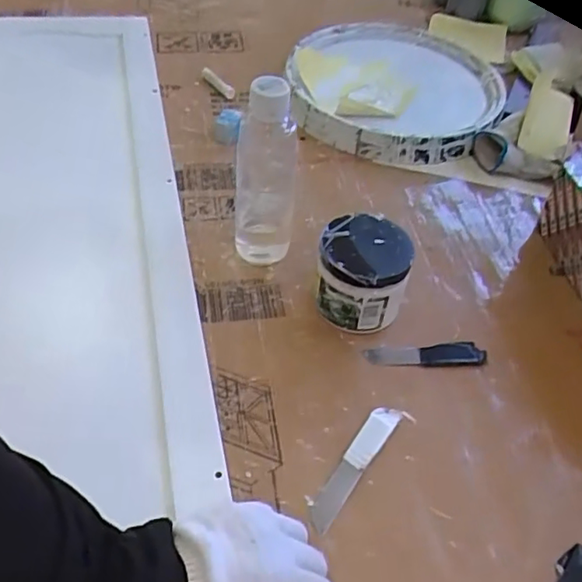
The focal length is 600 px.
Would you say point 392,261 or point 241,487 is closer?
point 241,487

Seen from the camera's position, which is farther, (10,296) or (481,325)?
(10,296)

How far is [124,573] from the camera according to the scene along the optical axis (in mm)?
323

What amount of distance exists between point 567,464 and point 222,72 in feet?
2.081

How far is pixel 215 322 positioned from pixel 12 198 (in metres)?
0.567

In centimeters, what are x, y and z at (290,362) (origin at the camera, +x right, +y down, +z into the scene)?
(0.0, 6.1, 51.7)

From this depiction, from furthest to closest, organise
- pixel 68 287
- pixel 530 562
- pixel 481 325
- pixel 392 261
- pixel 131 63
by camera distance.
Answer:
pixel 68 287 → pixel 131 63 → pixel 481 325 → pixel 392 261 → pixel 530 562

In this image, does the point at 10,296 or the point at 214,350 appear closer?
the point at 214,350

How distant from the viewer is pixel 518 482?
0.451 metres

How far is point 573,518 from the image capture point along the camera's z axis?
0.429 meters

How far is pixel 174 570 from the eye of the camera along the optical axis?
0.355 m

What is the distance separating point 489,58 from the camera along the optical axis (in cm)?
81.8

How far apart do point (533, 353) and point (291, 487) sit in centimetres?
24.7

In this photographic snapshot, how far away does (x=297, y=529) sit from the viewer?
0.396m

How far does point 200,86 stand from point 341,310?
402 millimetres

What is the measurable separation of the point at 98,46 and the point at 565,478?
0.727m

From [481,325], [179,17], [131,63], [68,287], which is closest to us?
[481,325]

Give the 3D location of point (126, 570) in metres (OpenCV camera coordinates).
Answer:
(-0.089, 0.152, 0.326)

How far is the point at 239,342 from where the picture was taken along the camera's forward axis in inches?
20.89

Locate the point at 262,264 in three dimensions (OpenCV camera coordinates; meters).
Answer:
(-0.028, -0.026, 0.589)

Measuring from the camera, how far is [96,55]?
77.9 cm

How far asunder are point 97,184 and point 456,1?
0.601 meters

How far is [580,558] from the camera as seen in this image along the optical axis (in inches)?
16.11
